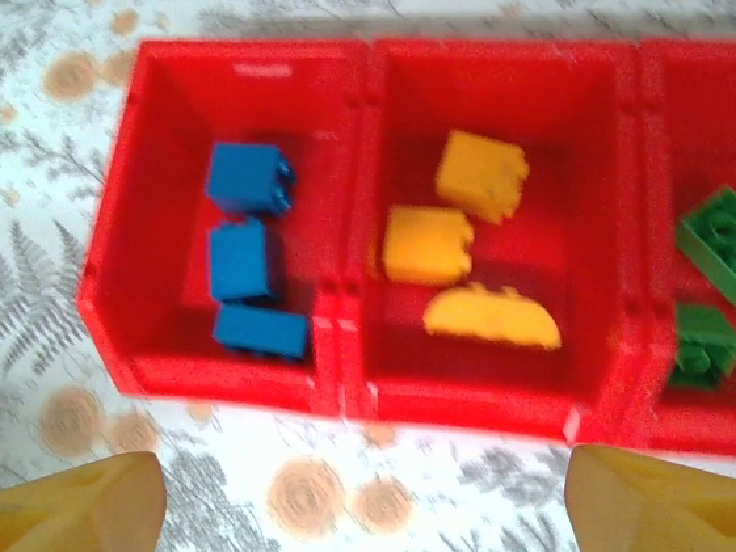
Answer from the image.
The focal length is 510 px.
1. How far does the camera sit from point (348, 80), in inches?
9.5 inches
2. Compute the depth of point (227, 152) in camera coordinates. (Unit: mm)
288 millimeters
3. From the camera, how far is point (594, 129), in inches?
9.8 inches
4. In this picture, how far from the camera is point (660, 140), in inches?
8.5 inches
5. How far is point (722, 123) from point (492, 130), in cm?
11.5 centimeters
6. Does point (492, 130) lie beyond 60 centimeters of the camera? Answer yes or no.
no
